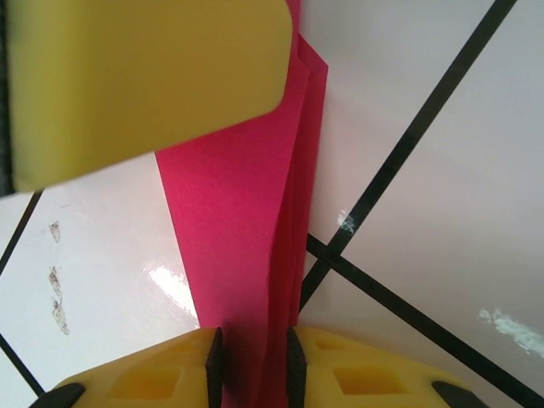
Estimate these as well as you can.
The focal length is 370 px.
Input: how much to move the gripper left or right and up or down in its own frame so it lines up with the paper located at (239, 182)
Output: 0.4 cm left, 3.7 cm up
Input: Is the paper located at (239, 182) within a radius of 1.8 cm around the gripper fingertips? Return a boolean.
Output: False
